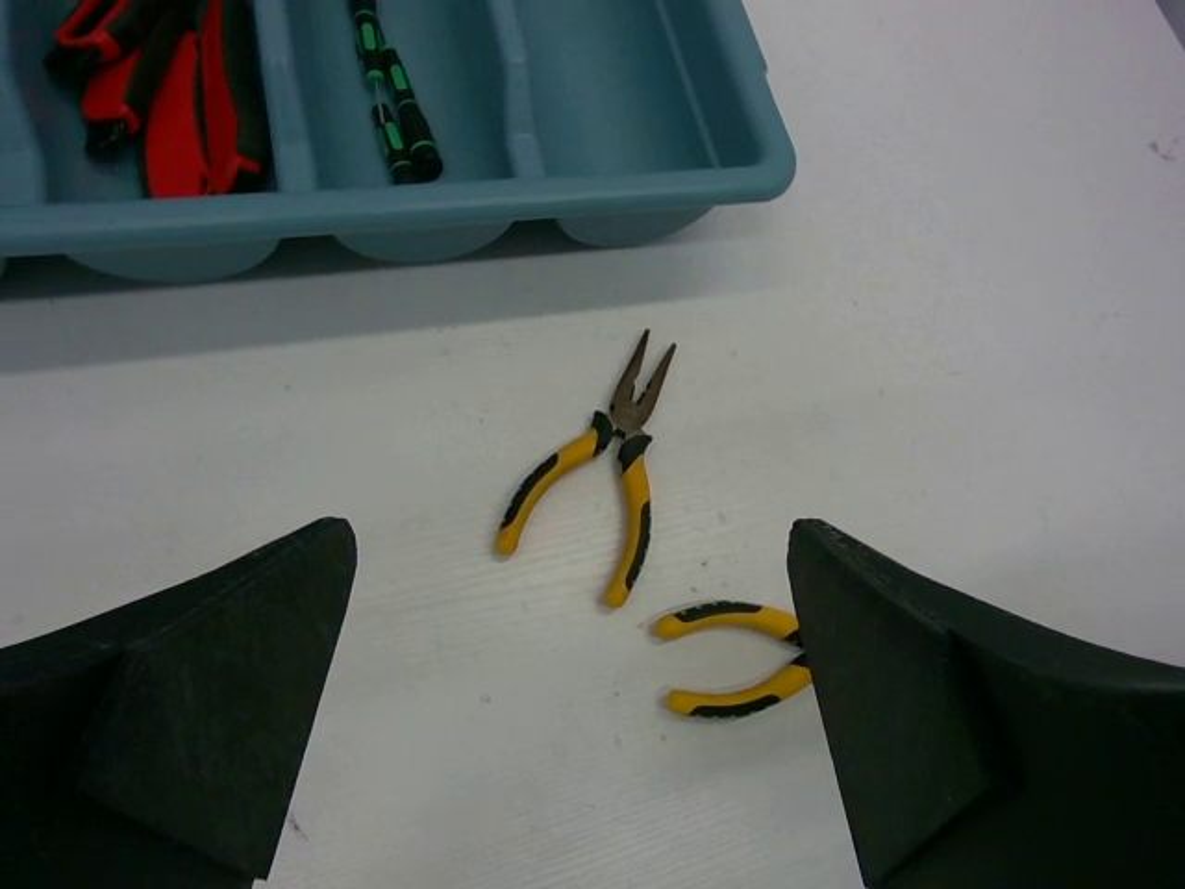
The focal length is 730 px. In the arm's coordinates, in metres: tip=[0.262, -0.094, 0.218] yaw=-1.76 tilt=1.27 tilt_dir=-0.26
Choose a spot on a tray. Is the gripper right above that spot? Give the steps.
Tray: at (611, 119)
Spot straight below the gripper: (485, 653)
Gap right in the picture ~ 0.060 m
Gap up in the picture ~ 0.330 m
Picture right, in the arm's axes = (cos(yaw), sin(yaw)) = (cos(-1.76), sin(-1.76)) = (-0.188, -0.982)
Picture up, in the arm's axes = (-sin(yaw), cos(yaw)) = (0.982, -0.188)
Move = gap right * picture right + gap up * picture up = 0.060 * (-0.188, -0.982) + 0.330 * (0.982, -0.188) = (0.313, -0.121) m
Goal = tip + move = (0.262, -0.094) + (0.313, -0.121) = (0.575, -0.215) m
Length of the move = sqrt(0.313**2 + (-0.121)**2) = 0.336 m
Lined up (within 0.02 m)? 0.336 >= 0.02, so no
